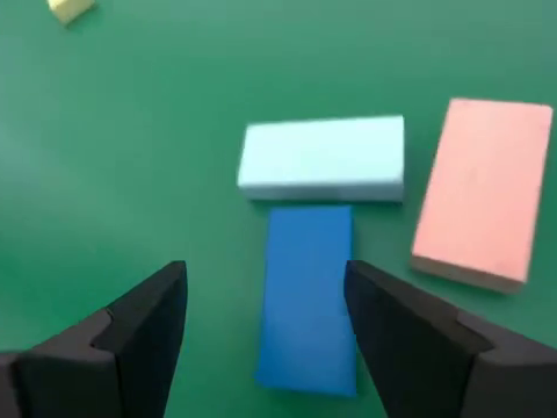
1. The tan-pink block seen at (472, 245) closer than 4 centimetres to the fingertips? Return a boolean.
false
